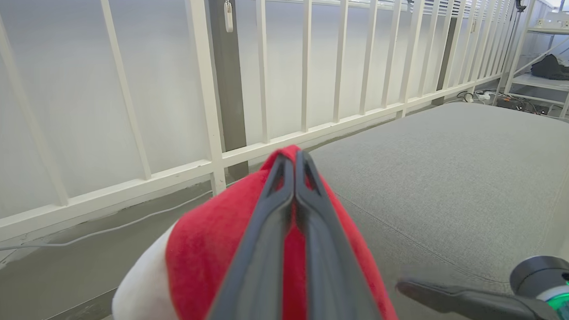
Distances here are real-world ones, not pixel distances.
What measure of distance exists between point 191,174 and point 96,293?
364mm

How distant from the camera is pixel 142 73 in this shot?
31.60 inches

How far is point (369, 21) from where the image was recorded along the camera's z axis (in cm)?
106.4

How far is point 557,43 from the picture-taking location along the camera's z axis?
2.386m

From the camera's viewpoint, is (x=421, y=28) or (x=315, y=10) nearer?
(x=315, y=10)

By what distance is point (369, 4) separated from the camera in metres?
1.106

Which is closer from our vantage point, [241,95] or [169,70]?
[169,70]

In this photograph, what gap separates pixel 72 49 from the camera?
2.205 ft

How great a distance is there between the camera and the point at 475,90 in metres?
2.398

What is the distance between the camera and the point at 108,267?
26.15 inches

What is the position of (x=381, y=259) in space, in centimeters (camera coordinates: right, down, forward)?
(17.0, 17.5, 44.8)

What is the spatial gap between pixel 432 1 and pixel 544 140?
3.685ft

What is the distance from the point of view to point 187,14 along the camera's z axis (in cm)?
62.2

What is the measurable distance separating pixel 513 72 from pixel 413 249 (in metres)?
3.031

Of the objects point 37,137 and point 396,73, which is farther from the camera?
point 396,73

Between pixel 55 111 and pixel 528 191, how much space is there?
1.184 m

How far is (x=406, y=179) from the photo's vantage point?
1.725ft

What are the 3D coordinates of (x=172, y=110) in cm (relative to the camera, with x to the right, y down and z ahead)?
(-40.8, -18.3, 90.5)

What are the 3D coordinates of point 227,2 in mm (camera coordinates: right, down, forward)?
(-175, -481, 733)

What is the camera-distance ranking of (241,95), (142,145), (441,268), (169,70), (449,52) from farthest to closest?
1. (449,52)
2. (241,95)
3. (169,70)
4. (142,145)
5. (441,268)

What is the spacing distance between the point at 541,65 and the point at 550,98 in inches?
12.89

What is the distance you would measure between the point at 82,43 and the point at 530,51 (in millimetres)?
3871

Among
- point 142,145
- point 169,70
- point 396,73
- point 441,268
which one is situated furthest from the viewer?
point 396,73
